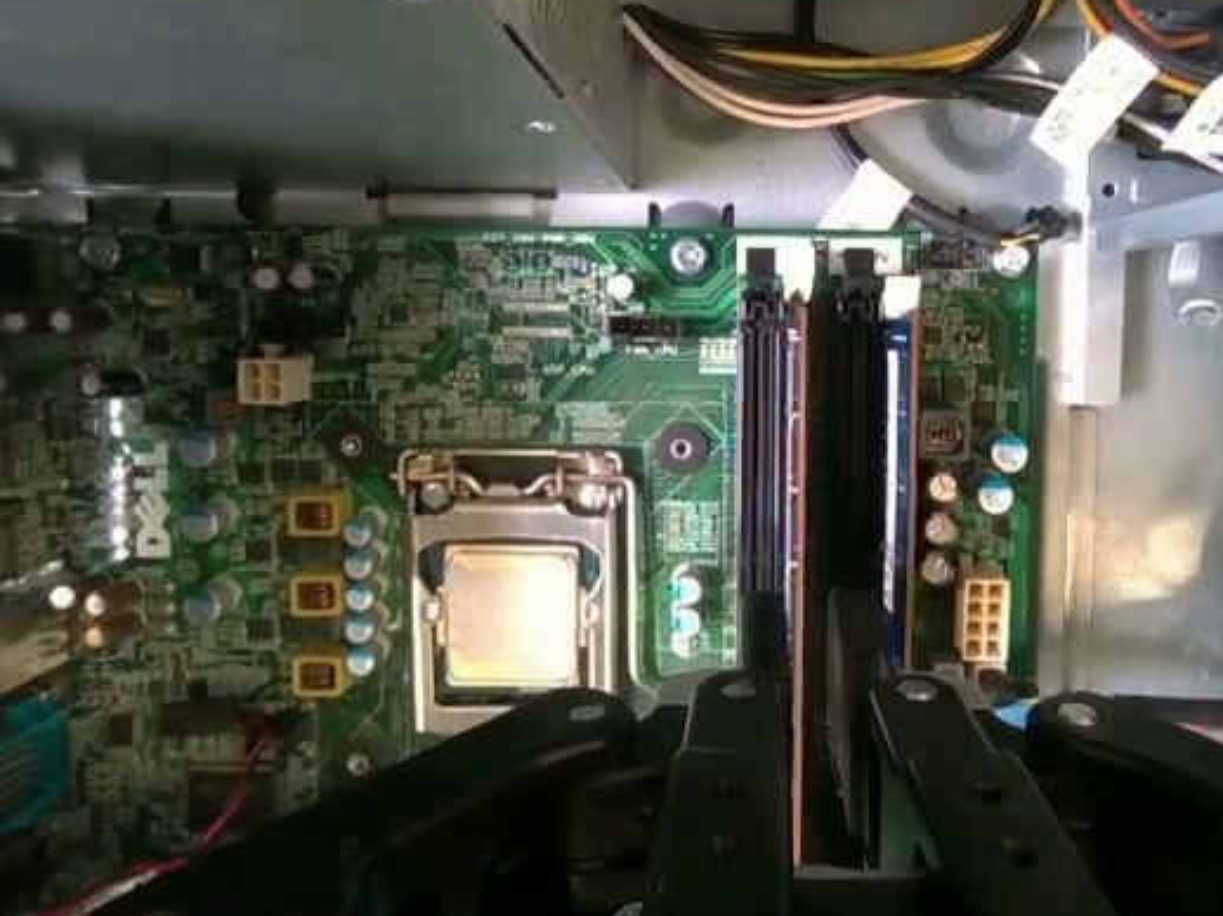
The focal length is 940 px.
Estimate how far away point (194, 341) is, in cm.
20.9
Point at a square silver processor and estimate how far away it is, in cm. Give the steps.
Location: (508, 636)
Opposite edges: (508, 546), (508, 688)
Size in the image = 688 - 546 = 142 px
Actual size ~ 3.3 cm
Distance from the camera = focal length * actual size / size in the image = 940 * 3.3 / 142 = 21.8 cm
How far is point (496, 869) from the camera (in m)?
0.093
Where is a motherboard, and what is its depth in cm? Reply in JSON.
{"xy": [341, 492], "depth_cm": 20.8}
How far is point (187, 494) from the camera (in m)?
0.212
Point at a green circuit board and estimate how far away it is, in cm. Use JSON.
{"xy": [544, 341], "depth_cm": 21.0}
